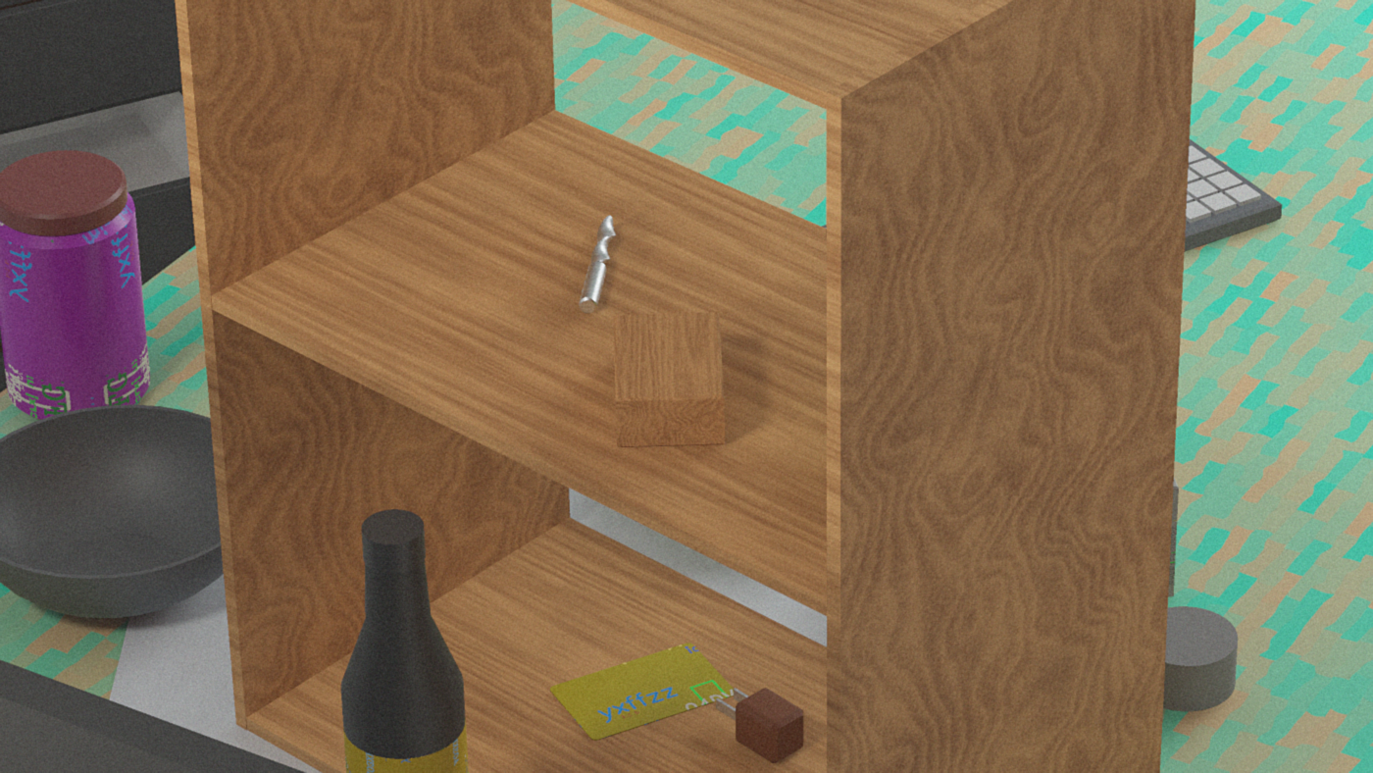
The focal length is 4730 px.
**For this image, is the camera closer to the jar at pixel (70, 285) or not, when compared with the block at pixel (669, 380)?
A) No B) Yes**
A) No

**Can you tell how far the bottle at pixel (401, 663) is from the camera?
A) 1.08 metres B) 2.28 metres**
B) 2.28 metres

**Can you tell if point (576, 149) is more than 6 metres away from the camera?
A) No B) Yes**
A) No

**Depth of point (39, 351) from the viewer?
A) 12.59 metres B) 4.55 metres C) 2.74 metres D) 7.57 metres**
C) 2.74 metres

